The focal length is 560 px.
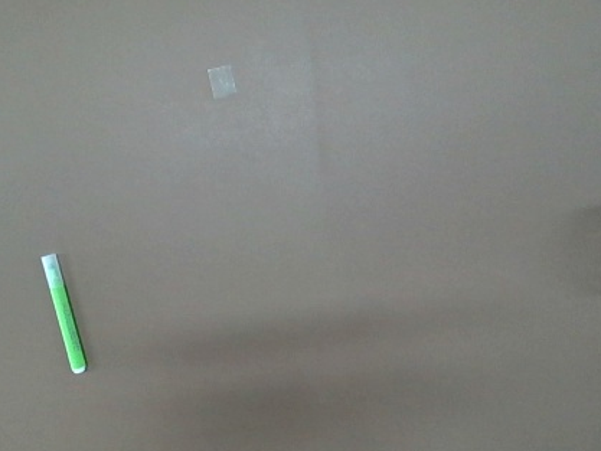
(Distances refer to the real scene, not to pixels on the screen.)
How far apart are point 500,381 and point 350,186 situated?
0.854ft

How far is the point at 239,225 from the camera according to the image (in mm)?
580

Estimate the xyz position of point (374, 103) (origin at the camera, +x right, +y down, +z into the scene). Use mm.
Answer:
(73, -122, 573)

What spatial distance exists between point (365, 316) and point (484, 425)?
0.579ft

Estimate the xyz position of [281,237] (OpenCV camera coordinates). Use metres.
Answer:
(-0.020, 0.012, 0.581)

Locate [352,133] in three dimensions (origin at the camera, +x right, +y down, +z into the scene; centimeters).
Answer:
(5.2, -9.3, 57.5)

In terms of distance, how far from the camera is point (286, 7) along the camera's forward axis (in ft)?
1.857

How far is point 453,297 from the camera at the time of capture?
1.926ft

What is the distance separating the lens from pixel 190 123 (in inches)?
22.56

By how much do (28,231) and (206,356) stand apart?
23.3 cm

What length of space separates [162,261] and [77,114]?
0.574 feet

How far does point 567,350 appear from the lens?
0.592m

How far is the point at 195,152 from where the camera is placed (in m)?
0.575

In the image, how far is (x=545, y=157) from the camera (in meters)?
0.579

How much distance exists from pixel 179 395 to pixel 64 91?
13.49 inches

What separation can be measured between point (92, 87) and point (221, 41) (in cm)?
14.0

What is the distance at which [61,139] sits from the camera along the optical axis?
1.878 feet

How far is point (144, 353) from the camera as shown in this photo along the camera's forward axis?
0.588 metres
